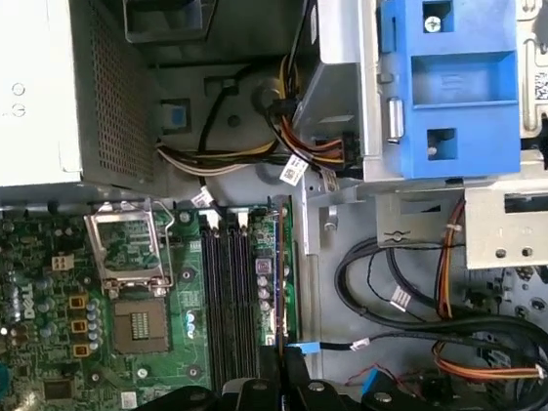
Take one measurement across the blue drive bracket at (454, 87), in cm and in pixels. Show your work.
Real size ≈ 4.1 cm
Edge pixels: (396, 89), (516, 85)
Size in pixels = √((516 − 396)² + (89 − 85)²) = 120 px
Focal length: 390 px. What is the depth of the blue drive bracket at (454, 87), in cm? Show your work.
Distance from the camera = focal length × real size / size in pixels = 390 × 4.1 / 120 = 13.3 cm
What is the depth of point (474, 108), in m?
0.132
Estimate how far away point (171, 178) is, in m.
0.293
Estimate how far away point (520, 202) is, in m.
0.144
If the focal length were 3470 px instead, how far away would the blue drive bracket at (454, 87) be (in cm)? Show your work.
Distance from the camera = focal length × real size / size in pixels = 3470 × 4.1 / 120 = 118.6 cm
